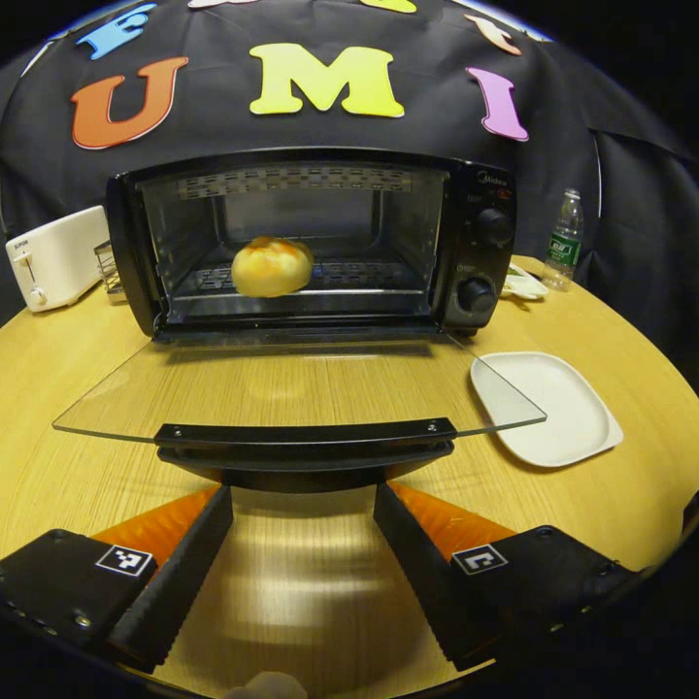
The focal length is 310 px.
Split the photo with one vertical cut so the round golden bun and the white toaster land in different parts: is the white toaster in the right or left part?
left
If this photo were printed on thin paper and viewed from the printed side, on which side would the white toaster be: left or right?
left
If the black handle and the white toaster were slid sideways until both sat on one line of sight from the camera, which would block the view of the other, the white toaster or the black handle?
the black handle
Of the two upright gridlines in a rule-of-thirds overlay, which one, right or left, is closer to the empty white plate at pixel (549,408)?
right
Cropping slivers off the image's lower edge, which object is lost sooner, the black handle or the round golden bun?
the black handle
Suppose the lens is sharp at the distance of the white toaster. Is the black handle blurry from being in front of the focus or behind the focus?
in front of the focus
